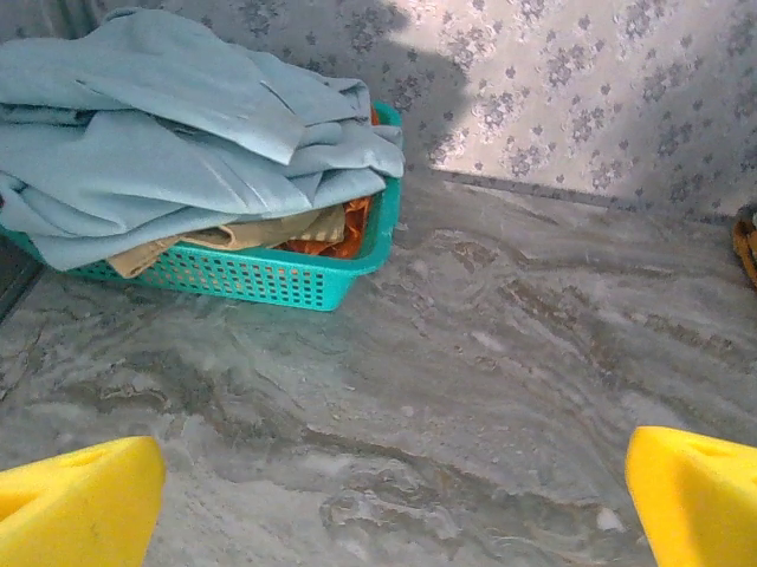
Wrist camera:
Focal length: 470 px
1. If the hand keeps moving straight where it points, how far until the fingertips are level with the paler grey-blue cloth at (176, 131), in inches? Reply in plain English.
Projected onto the approach axis, the distance from the fingertips to the paler grey-blue cloth at (176, 131) comes to 11.4 inches.
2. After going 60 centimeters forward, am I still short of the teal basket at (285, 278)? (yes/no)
no
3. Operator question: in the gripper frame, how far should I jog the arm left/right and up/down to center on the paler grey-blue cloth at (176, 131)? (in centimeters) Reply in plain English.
In gripper coordinates, pointing the fingers straight at the paler grey-blue cloth at (176, 131) calls for a shift of 16.0 centimeters left and 2.6 centimeters up.
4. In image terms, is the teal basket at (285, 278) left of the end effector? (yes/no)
yes
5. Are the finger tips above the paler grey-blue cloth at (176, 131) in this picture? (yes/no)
No.
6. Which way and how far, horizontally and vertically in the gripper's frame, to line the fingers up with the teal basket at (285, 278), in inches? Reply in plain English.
To line the gripper up with the teal basket at (285, 278) in its own frame, it should move 3.5 inches left and 3.7 inches down.
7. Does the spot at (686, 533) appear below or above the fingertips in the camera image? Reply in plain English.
In the camera image, the spot at (686, 533) is below the fingertips.
